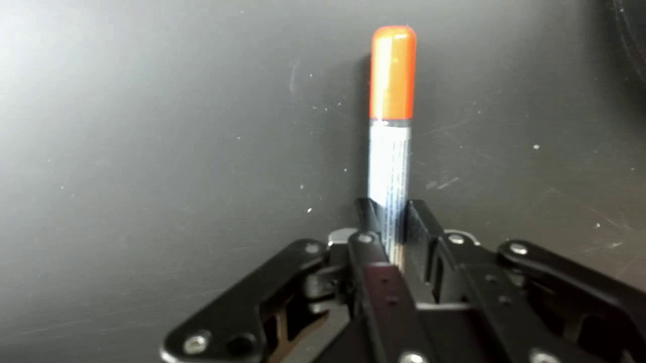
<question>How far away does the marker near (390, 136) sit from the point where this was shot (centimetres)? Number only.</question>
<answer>15.7</answer>
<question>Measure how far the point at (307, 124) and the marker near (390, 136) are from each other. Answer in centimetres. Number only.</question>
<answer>4.8</answer>
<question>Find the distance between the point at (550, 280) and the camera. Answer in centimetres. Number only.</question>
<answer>10.8</answer>
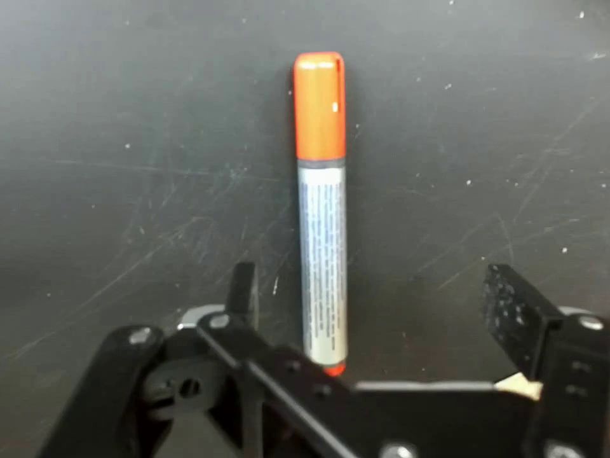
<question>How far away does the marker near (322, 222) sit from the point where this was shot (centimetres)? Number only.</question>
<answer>17.9</answer>
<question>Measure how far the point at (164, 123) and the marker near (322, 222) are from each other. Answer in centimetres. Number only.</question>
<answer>7.1</answer>
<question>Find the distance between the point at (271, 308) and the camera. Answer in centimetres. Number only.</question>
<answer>20.6</answer>
